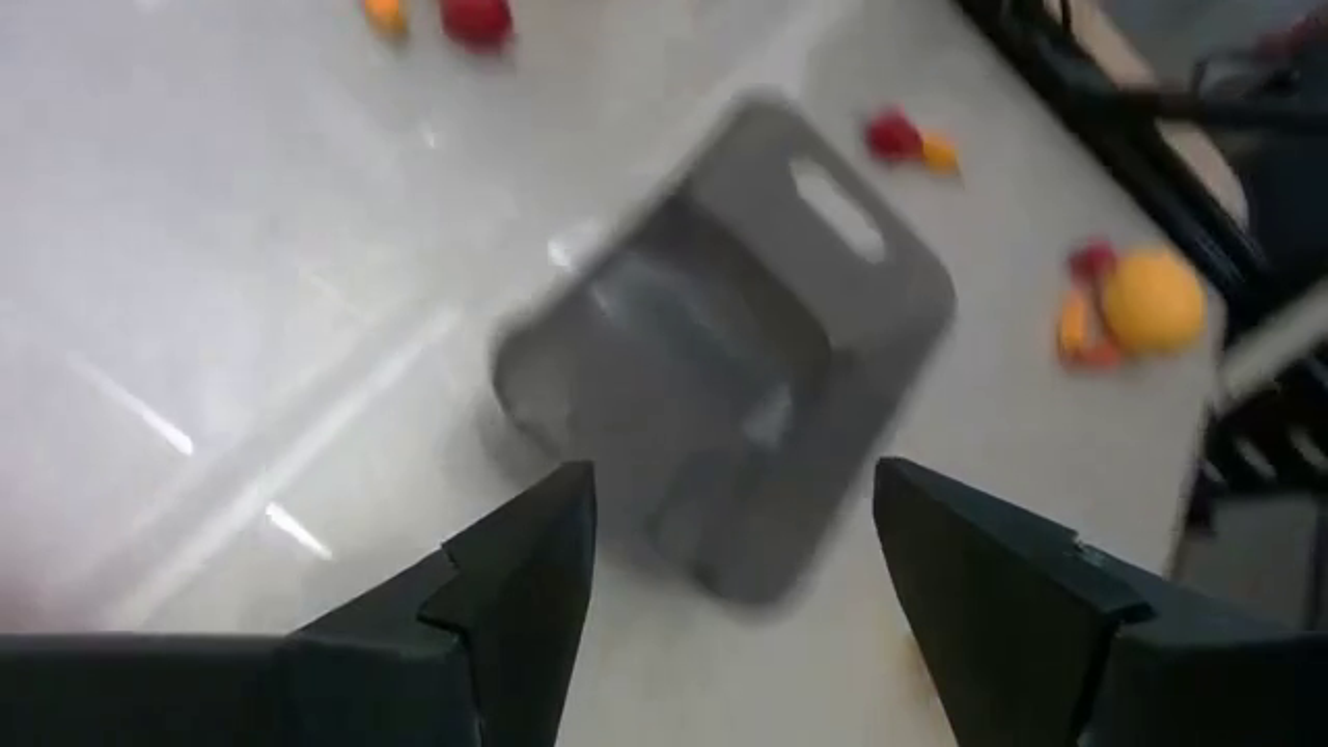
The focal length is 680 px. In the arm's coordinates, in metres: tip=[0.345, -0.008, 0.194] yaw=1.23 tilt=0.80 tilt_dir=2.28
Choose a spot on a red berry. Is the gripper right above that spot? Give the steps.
Red berry: at (893, 133)
Going straight down, the gripper lands at: (476, 563)
Error right in the image ≈ 0.229 m
Error up in the image ≈ 0.268 m
Image right, in the arm's axes = (cos(yaw), sin(yaw)) = (cos(1.23), sin(1.23)) = (0.334, 0.942)
Image up, in the arm's axes = (-sin(yaw), cos(yaw)) = (-0.942, 0.334)
Move = error right × image right + error up × image up = 0.229 × (0.334, 0.942) + 0.268 × (-0.942, 0.334) = (-0.176, 0.305) m
Target = tip + move = (0.345, -0.008) + (-0.176, 0.305) = (0.169, 0.297) m
Length of the move = √((-0.176)² + 0.305²) = 0.352 m
Lined up (within 0.02 m)? 0.352 ≥ 0.02, so no
